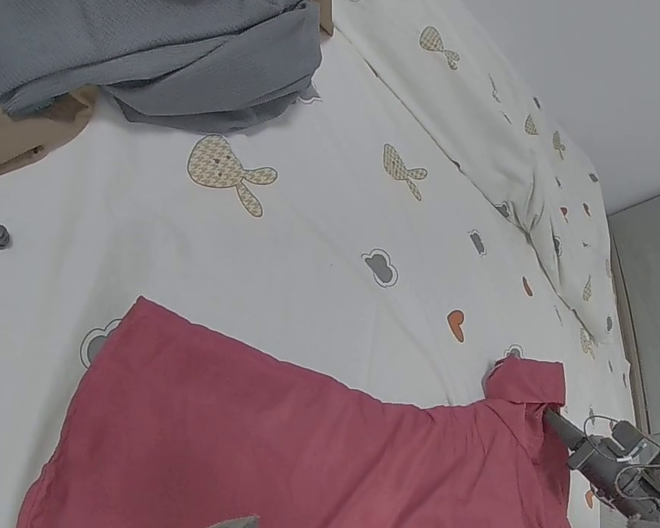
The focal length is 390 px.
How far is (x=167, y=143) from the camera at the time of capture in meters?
0.328

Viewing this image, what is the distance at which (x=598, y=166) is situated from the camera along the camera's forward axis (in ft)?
3.845

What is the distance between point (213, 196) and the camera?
0.337 m

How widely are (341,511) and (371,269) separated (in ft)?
0.788

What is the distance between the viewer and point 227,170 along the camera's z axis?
355mm

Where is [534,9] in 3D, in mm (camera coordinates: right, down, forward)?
(470, -679, 839)

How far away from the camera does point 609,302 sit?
31.15 inches

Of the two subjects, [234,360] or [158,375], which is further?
[234,360]

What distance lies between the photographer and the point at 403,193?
513 mm

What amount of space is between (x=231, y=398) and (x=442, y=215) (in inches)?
15.73

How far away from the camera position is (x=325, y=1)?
1.417 feet

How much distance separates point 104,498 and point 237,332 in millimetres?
149

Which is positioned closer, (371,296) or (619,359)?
(371,296)

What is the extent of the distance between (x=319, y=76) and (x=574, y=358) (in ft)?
2.286

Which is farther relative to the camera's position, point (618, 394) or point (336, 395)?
point (618, 394)

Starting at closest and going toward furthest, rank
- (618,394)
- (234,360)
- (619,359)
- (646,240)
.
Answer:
(234,360) → (618,394) → (619,359) → (646,240)

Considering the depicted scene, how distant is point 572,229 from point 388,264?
63.3 centimetres

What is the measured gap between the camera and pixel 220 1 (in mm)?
283

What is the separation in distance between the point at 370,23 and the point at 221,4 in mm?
386

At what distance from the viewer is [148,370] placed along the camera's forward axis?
24.7cm

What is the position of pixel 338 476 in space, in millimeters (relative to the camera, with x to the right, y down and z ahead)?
(0, 167, 286)

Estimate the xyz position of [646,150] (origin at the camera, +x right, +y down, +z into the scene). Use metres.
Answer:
(1.046, -0.447, 1.058)

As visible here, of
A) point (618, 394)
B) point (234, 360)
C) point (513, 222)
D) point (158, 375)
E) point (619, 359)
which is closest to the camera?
point (158, 375)
